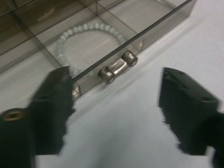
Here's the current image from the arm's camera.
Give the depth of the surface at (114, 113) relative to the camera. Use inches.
6.0

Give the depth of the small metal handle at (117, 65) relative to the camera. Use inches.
6.1

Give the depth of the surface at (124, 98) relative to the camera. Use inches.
6.2

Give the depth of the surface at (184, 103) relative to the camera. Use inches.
3.1

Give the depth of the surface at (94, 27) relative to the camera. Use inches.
7.7

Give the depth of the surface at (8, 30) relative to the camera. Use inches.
7.5

